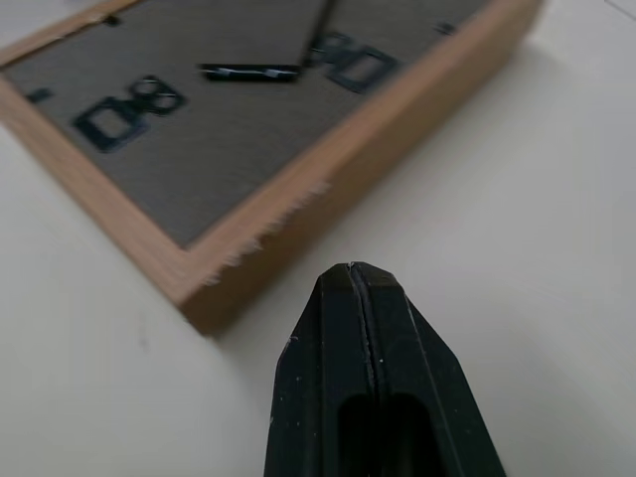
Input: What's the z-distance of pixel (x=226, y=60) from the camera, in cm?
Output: About 12.7 cm.
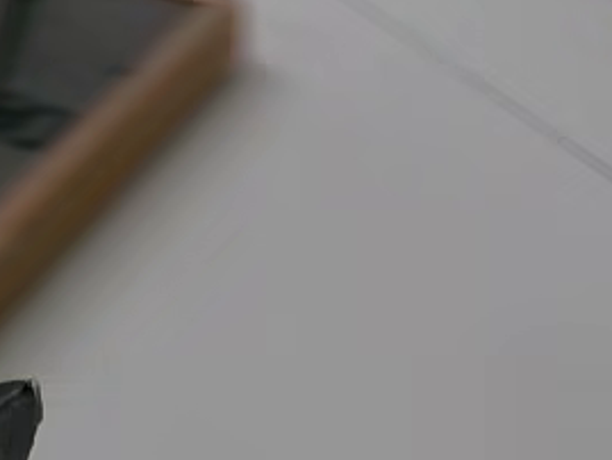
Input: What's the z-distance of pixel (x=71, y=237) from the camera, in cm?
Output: About 24.7 cm.
